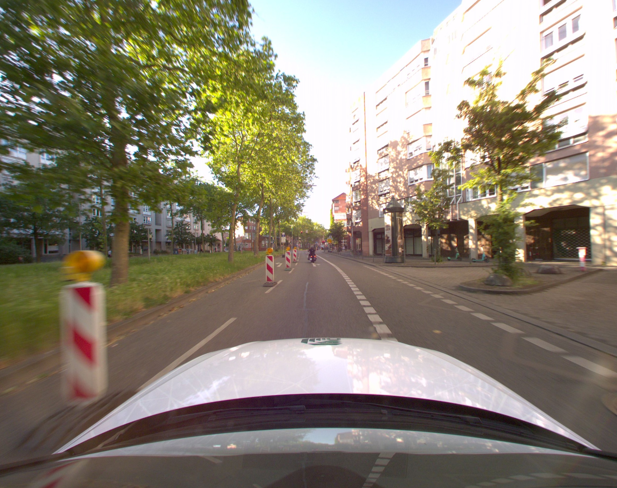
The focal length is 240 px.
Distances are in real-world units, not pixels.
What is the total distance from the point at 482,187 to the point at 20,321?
12.8 metres

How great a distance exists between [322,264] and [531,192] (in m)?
15.1

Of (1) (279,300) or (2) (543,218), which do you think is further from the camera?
(2) (543,218)

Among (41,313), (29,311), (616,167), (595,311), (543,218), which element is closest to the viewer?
(29,311)

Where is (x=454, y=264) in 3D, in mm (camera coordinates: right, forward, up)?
(9777, 15805, -1317)

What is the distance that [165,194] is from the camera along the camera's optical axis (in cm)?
693

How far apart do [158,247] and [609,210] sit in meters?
75.9

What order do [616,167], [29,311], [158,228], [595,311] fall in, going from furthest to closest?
[158,228], [616,167], [595,311], [29,311]

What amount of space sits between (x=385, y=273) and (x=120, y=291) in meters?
11.5

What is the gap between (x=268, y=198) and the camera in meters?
35.7

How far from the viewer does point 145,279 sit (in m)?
7.83

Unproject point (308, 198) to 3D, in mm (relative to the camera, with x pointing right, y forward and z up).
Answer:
(-2, 38998, 7172)

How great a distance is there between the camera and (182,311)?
6.02m

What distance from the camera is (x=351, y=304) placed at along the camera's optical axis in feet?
21.3

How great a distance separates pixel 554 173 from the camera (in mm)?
14344

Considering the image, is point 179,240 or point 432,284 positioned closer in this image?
point 432,284

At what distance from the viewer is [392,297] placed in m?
7.12

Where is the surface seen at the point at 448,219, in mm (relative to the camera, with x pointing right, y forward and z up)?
(12172, 20677, 2064)

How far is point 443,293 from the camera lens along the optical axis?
25.0ft

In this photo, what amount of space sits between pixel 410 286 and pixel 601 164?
1358 cm

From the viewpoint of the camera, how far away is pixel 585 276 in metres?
9.35

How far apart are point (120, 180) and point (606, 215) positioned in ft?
69.3

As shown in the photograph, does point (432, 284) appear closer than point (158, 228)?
Yes
